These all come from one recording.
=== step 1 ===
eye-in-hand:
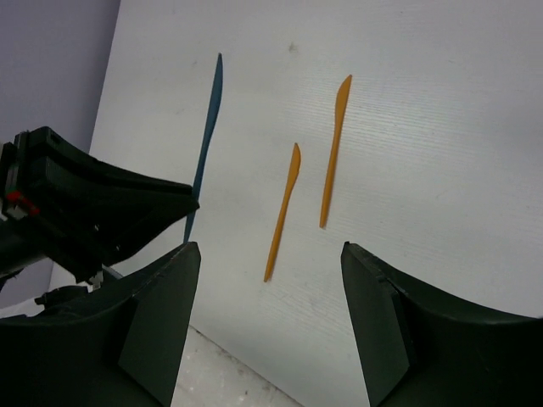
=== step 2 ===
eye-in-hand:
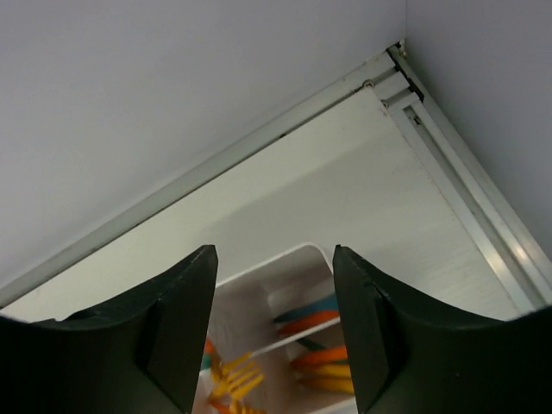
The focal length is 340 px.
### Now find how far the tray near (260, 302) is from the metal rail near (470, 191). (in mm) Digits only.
225

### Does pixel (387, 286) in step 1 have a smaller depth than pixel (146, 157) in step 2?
Yep.

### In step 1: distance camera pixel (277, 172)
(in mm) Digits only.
453

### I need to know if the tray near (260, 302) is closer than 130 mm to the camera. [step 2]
Nope.

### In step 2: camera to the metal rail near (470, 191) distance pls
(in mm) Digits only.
319

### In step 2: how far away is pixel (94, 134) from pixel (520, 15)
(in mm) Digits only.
325

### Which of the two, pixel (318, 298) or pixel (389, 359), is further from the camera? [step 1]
pixel (318, 298)

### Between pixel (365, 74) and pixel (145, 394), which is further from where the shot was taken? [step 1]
pixel (365, 74)

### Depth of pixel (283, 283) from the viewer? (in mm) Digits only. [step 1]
435

